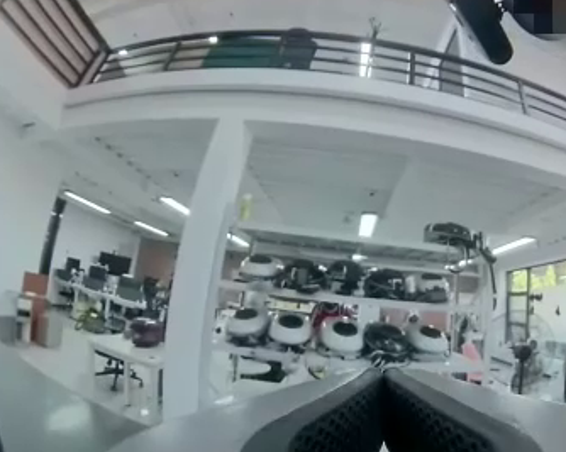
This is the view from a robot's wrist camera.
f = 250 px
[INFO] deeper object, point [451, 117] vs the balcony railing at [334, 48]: balcony railing at [334, 48]
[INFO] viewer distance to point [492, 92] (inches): 74.1
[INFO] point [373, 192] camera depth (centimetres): 323.4
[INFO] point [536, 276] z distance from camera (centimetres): 391.6
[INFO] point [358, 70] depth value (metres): 2.277
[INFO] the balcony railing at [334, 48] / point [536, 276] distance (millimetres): 6335
